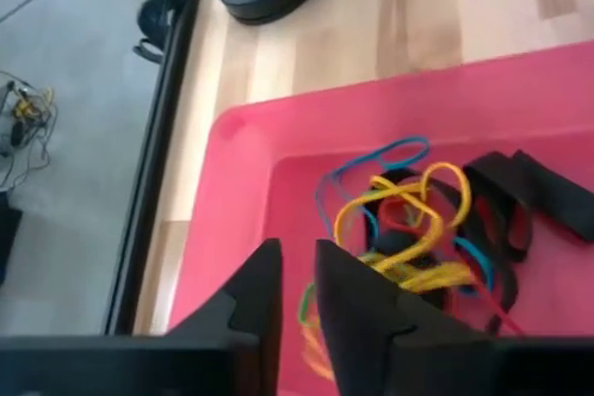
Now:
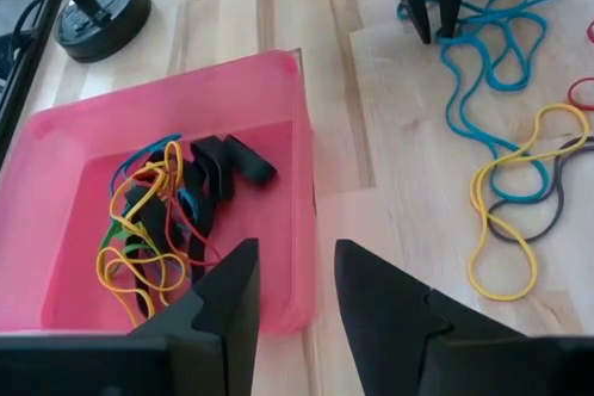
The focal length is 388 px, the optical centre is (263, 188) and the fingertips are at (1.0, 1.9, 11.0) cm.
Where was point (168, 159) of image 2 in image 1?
[427, 186]
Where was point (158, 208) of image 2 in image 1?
[427, 264]
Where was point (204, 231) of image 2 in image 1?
[503, 303]
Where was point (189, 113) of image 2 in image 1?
[436, 115]
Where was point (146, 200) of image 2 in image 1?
[415, 252]
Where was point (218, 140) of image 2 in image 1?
[505, 158]
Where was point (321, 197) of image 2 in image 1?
out of view
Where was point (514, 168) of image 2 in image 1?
out of view
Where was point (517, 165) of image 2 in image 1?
out of view
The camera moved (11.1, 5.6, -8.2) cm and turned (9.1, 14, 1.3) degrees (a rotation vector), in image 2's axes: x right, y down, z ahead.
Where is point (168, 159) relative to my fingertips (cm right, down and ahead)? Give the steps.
In image 1: (427, 186)
Lens distortion: small
With the camera's turn undone = (427, 186) rotated by (-9.1, -14, -1.3) degrees = (325, 244)
Disparity in x = 325 − 168 = 157 px
Pixels from centre = 325 − 263 = 62 px
Depth = (focal length × move right − pixels from centre × move ahead) ÷ disparity = (388 × 11.1 − 62 × (-8.2)) ÷ 157 = (4306.8 − (-508.4)) ÷ 157 = 4815.2 ÷ 157 = 30.7 cm
Right of the camera = (x − centre x) × depth ÷ focal length = (168 − 263) × 30.7 ÷ 388 = -7.5 cm
Down from the camera = (y − centre y) × depth ÷ focal length = (159 − 188) × 30.7 ÷ 388 = -2.3 cm
From the fingertips = (right, down, depth) − fingertips = (-7.5, -2.3, 30.7) − (1.0, 1.9, 11.0) = (-8.5, -4.2, 19.7) cm
Between the fingers? no
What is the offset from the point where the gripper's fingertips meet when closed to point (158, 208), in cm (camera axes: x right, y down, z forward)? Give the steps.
In image 1: (427, 264)
Lens distortion: small
With the camera's turn undone = (427, 264) rotated by (-9.1, -14, -1.3) degrees = (330, 320)
Disparity in x = 330 − 158 = 172 px
Pixels from centre = 330 − 263 = 67 px
Depth = (focal length × move right − pixels from centre × move ahead) ÷ disparity = (388 × 11.1 − 67 × (-8.2)) ÷ 172 = (4306.8 − (-549.4)) ÷ 172 = 4856.2 ÷ 172 = 28.2 cm
Right of the camera = (x − centre x) × depth ÷ focal length = (158 − 263) × 28.2 ÷ 388 = -7.6 cm
Down from the camera = (y − centre y) × depth ÷ focal length = (208 − 188) × 28.2 ÷ 388 = 1.5 cm
From the fingertips = (right, down, depth) − fingertips = (-7.6, 1.5, 28.2) − (1.0, 1.9, 11.0) = (-8.6, -0.4, 17.2) cm
Between the fingers? no
